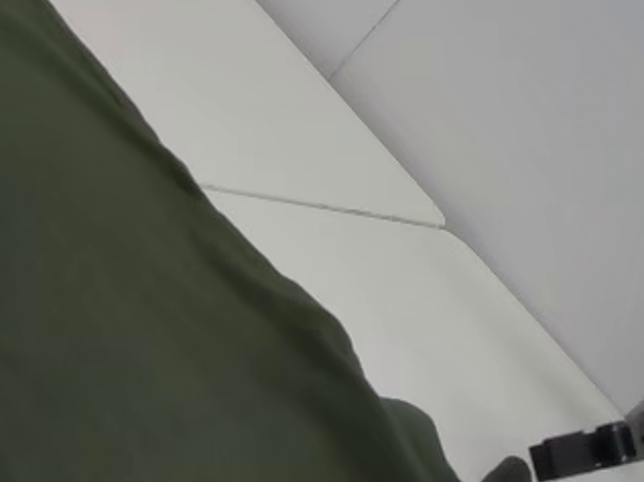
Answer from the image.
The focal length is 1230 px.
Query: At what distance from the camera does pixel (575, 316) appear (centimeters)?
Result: Approximately 98.9 cm.
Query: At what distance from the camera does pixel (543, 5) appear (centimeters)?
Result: Approximately 100.1 cm.
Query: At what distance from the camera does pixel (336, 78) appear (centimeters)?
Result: Approximately 109.5 cm.
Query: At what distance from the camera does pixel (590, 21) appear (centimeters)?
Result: Approximately 98.2 cm.
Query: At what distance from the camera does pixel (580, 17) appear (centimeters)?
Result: Approximately 98.7 cm.
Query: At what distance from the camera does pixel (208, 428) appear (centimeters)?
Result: Approximately 49.7 cm.
